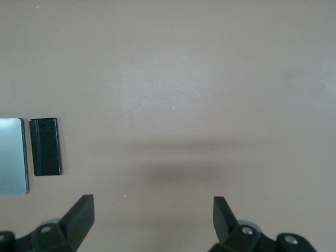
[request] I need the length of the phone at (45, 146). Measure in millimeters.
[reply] Approx. 158 millimeters.
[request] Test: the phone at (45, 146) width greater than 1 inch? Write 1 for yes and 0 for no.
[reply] 1
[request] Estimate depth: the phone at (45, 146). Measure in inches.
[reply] Approx. 22 inches.
